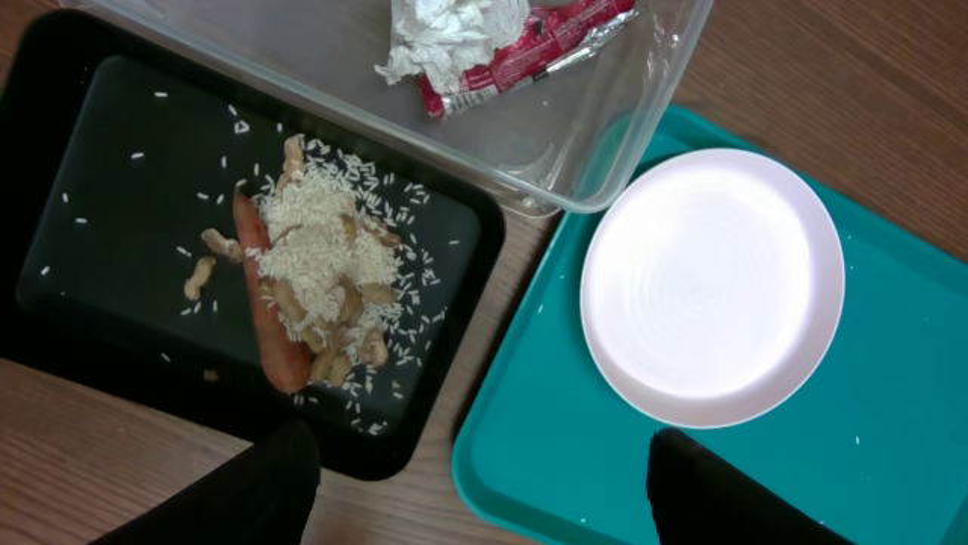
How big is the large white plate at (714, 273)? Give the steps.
Actual size ≈ 18.6 cm
Edges: (712, 150), (712, 426)
Size in the image = 426 − 150 = 276 px
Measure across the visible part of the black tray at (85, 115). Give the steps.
Actual size ≈ 19.7 cm
Edges: (149, 405), (279, 102)
Size in the image = √((279 − 149)² + (405 − 102)²) = 330 px
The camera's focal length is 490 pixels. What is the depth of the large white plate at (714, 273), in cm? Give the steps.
Depth = focal length × actual size / size in the image = 490 × 18.6 / 276 = 33.0 cm
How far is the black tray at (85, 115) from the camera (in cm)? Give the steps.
Depth = focal length × actual size / size in the image = 490 × 19.7 / 330 = 29.3 cm
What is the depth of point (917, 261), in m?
0.356
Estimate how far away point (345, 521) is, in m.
0.336
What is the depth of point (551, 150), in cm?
31.6
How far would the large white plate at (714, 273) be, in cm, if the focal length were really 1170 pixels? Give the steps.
Depth = focal length × actual size / size in the image = 1170 × 18.6 / 276 = 78.8 cm
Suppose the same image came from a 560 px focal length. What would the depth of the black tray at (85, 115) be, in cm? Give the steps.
Depth = focal length × actual size / size in the image = 560 × 19.7 / 330 = 33.4 cm
